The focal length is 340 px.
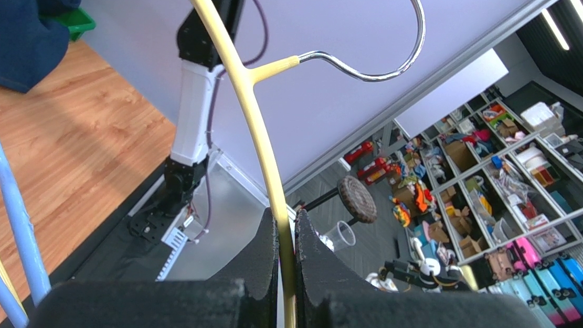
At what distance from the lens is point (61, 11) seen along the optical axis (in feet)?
2.409

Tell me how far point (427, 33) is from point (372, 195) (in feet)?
11.426

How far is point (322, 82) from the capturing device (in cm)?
85.6

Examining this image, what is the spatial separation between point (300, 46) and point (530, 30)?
204.17 inches

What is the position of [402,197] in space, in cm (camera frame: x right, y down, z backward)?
(146.2, 44.2, -446.6)

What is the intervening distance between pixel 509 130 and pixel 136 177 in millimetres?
5202

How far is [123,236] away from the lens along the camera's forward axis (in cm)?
63.1

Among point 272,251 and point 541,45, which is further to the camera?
point 541,45

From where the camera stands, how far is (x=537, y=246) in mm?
3667

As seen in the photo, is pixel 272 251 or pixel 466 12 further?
pixel 466 12

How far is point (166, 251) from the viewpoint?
68.0 centimetres

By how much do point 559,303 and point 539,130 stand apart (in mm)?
2185

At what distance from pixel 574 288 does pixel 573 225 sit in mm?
852

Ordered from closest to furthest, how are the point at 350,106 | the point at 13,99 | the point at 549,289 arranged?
the point at 13,99, the point at 350,106, the point at 549,289

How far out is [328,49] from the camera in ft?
2.667

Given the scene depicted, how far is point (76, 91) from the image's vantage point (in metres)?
0.746

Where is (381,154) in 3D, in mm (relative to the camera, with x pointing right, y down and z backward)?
(1102, -121, -4159)

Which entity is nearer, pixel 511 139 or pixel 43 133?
pixel 43 133

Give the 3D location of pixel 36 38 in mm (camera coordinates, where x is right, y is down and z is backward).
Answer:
(-489, -240, -647)

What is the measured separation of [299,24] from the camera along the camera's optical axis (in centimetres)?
79.4

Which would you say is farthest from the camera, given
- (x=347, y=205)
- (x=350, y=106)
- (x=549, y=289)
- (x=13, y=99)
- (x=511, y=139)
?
(x=511, y=139)

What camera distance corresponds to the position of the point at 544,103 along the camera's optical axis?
15.424 feet

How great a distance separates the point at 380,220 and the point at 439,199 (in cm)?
139.9
